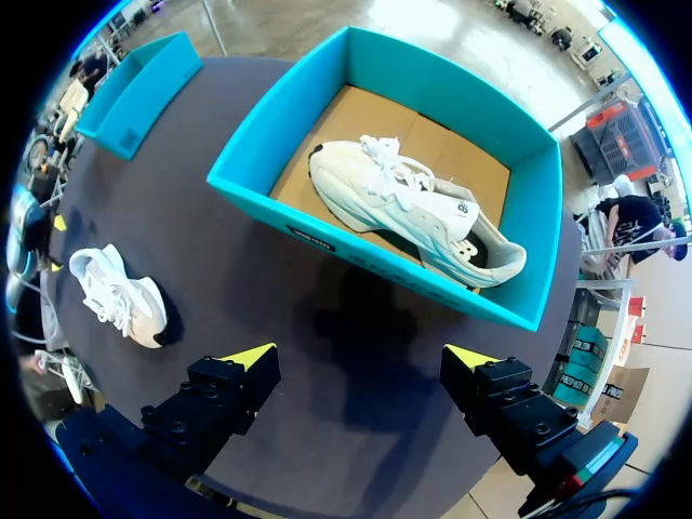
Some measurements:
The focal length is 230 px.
Which is more close to camera, point (288,376) or the shoebox at (324,233)? Reply in plain English.
Answer: The shoebox at (324,233) is in front.
How far off is point (217,325) from the shoebox at (324,233) (cm)? Round it. Reply in plain English.
Answer: Just about 25 centimeters.
please estimate depth for point (199,229)
(in cm) Round it. Reply in plain English.
Answer: 29 centimeters.
distance from camera to point (478,250) (cm)? Round it. Reply in plain English.
Answer: Looks like 28 centimeters.
how far point (314,295) from point (478,250)
(in cm) Round it. Reply in plain English.
Answer: I'd say 23 centimeters.
